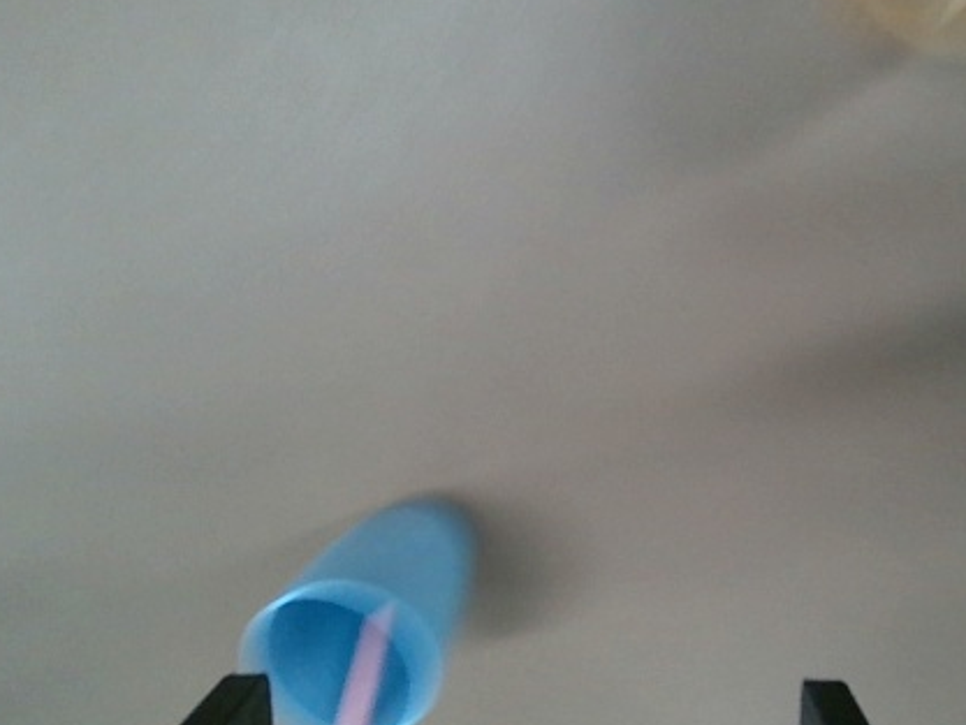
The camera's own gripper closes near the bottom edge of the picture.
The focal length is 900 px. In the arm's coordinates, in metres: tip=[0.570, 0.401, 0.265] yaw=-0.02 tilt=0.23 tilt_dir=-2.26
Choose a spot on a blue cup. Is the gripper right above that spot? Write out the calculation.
Blue cup: at (406, 557)
Spot straight below the gripper: (658, 337)
Offset right in the image: about -0.109 m
Offset up in the image: about -0.091 m
Image right, in the arm's axes = (cos(yaw), sin(yaw)) = (cos(-0.02), sin(-0.02)) = (1.000, -0.020)
Image up, in the arm's axes = (-sin(yaw), cos(yaw)) = (0.020, 1.000)
Move = offset right * image right + offset up * image up = -0.109 * (1.000, -0.020) + (-0.091) * (0.020, 1.000) = (-0.111, -0.089) m
New position = tip + move = (0.570, 0.401) + (-0.111, -0.089) = (0.459, 0.312) m
Length of the move = sqrt((-0.111)^2 + (-0.089)^2) = 0.142 m
Lined up (within 0.02 m)? 0.142 >= 0.02, so no
